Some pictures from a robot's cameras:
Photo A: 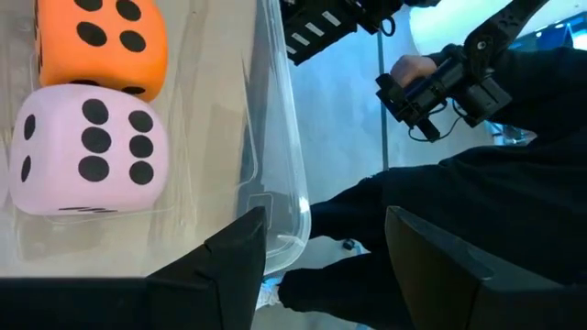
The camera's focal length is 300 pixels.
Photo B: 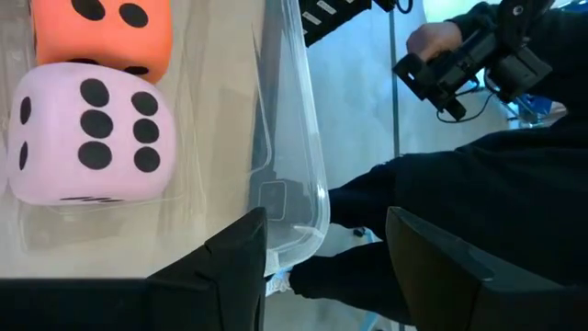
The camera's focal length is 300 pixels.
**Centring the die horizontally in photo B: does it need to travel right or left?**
right

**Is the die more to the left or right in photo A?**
left

